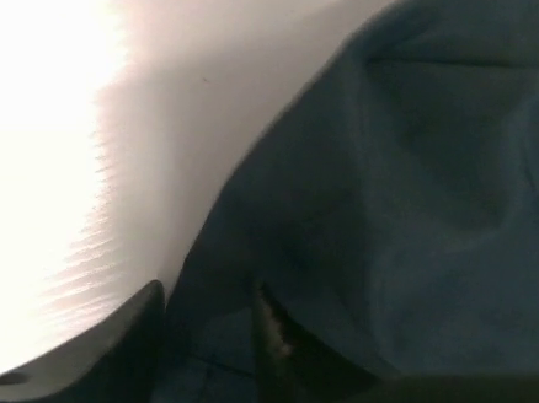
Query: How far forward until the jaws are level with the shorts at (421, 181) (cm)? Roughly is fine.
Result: 2 centimeters
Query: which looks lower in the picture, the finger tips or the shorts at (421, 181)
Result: the finger tips
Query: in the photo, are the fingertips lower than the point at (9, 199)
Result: yes
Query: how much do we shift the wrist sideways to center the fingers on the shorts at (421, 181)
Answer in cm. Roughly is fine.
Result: 6 centimeters to the right
